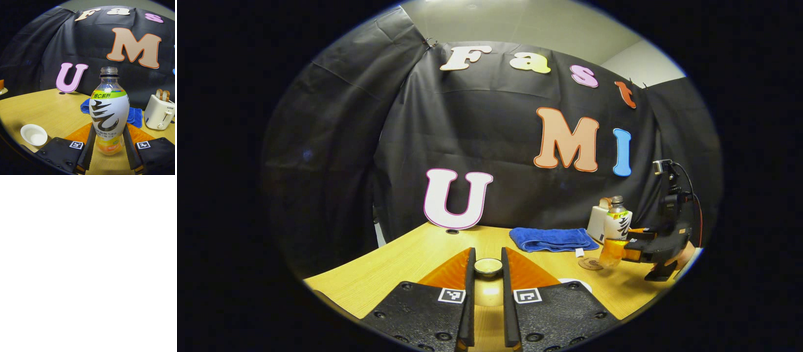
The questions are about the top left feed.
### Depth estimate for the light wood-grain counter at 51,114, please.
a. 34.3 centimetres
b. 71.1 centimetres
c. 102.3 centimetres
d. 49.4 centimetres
a.

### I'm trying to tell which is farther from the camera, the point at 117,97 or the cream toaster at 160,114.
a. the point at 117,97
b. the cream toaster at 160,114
b.

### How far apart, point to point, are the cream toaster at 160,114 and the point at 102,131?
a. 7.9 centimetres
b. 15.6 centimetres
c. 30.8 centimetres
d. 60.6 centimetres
c.

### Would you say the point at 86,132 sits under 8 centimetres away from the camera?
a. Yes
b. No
b.

